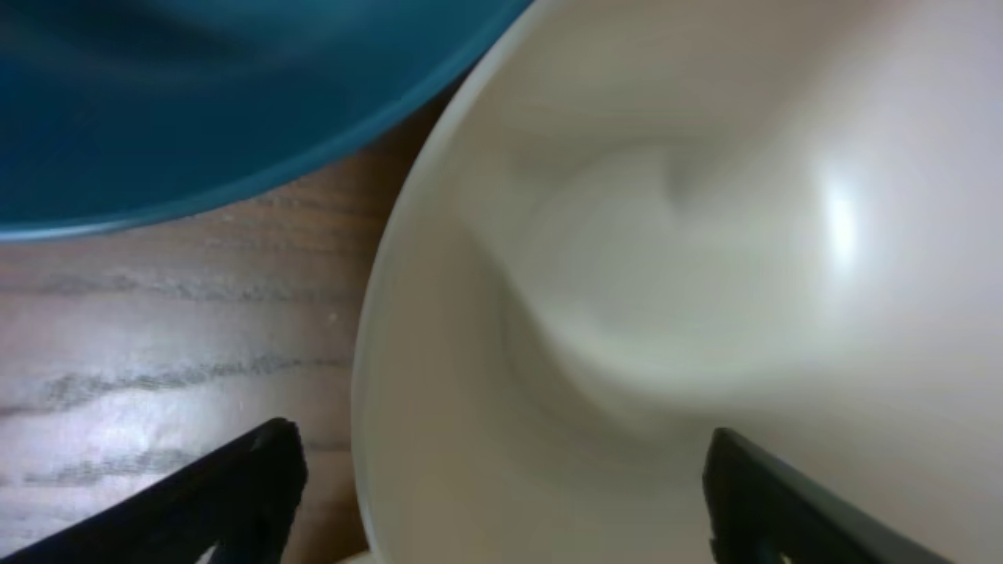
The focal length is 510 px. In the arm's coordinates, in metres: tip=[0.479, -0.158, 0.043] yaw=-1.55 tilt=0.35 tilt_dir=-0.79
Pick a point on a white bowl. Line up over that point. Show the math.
White bowl: at (691, 251)
Spot straight below the gripper: (449, 367)
Offset right in the picture ≈ 0.074 m
Offset up in the picture ≈ 0.031 m
Picture right, in the arm's axes = (cos(yaw), sin(yaw)) = (cos(-1.55), sin(-1.55)) = (0.021, -1.000)
Picture up, in the arm's axes = (-sin(yaw), cos(yaw)) = (1.000, 0.021)
Move = offset right × picture right + offset up × picture up = 0.074 × (0.021, -1.000) + 0.031 × (1.000, 0.021) = (0.033, -0.073) m
Target = tip + move = (0.479, -0.158) + (0.033, -0.073) = (0.512, -0.231) m
Length of the move = √(0.033² + (-0.073)²) = 0.080 m
Already lined up (within 0.02 m)? 0.080 ≥ 0.02, so no
